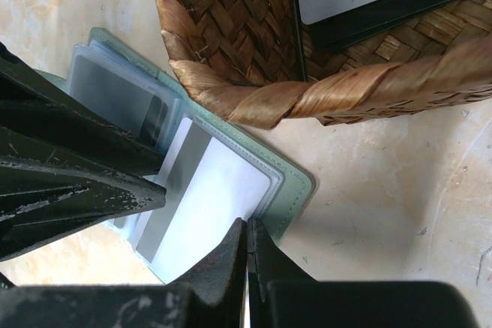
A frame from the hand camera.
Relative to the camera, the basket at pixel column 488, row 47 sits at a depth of 3.9 cm.
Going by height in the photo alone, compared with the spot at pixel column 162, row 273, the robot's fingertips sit higher.
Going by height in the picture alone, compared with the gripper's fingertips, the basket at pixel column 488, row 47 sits higher.
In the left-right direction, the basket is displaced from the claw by 3.2 cm right.
